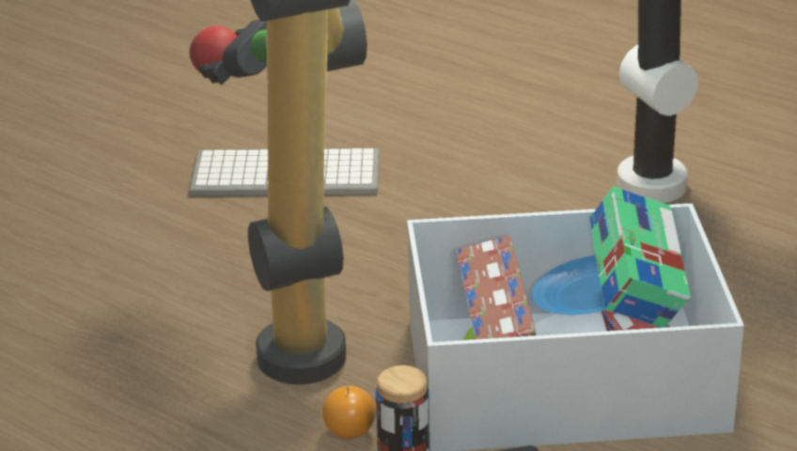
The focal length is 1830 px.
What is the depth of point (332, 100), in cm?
321.6
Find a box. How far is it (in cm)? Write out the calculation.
Location: (495, 290)
Opposite edges: (467, 299), (523, 285)
Apparent size = √((523 − 467)² + (299 − 285)²) = 58 px
True size ≈ 7.6 cm
Distance from the camera = focal length × true size ÷ apparent size = 1830 × 7.6 ÷ 58 = 239.8 cm
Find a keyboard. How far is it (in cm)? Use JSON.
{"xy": [252, 172], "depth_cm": 297.2}
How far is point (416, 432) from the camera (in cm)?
231.5
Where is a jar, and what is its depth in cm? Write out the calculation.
Location: (402, 410)
Opposite edges: (376, 408), (429, 408)
Apparent size = 429 − 376 = 53 px
True size ≈ 6.6 cm
Distance from the camera = focal length × true size ÷ apparent size = 1830 × 6.6 ÷ 53 = 227.9 cm
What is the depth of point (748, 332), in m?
2.594
